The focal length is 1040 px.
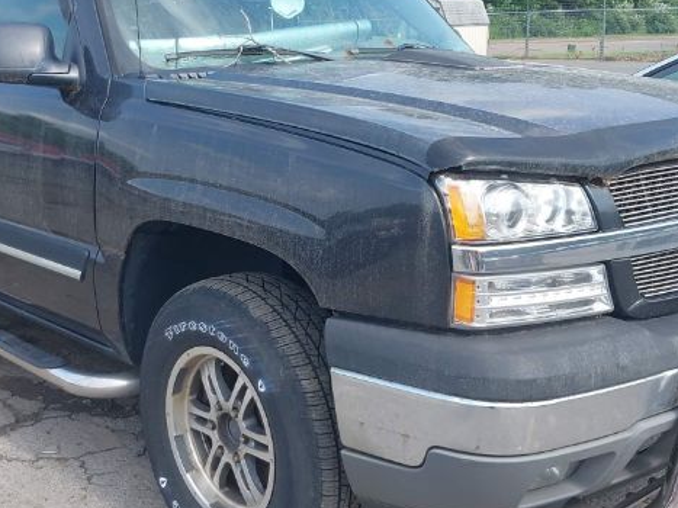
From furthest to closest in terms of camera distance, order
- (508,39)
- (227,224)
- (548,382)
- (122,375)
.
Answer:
(508,39)
(122,375)
(227,224)
(548,382)

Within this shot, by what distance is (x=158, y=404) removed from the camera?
3.19 m

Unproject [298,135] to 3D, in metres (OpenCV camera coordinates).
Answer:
(-0.11, -0.31, 2.70)

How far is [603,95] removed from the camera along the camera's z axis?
3068 millimetres

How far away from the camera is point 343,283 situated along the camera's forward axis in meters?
2.52

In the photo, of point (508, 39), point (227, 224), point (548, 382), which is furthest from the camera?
point (508, 39)

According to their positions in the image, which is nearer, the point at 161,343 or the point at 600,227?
the point at 600,227

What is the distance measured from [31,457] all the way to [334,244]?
1.97 m

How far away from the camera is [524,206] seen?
2415 millimetres

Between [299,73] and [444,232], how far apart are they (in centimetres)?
119

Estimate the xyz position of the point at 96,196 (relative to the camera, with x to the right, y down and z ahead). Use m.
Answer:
(-0.78, -0.18, 3.30)

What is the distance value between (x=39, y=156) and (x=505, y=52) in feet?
113

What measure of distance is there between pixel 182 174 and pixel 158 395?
70 centimetres

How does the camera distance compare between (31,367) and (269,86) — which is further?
(31,367)

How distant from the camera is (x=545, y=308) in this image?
2433mm

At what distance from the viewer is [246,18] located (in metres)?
3.73

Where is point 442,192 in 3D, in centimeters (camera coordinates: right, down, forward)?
(23, -14, 237)

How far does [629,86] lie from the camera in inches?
129

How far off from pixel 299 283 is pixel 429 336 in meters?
0.68

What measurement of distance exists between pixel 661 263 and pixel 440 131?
64 centimetres

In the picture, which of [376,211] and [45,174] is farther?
[45,174]

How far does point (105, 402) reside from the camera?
451 cm

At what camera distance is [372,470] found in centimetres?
253
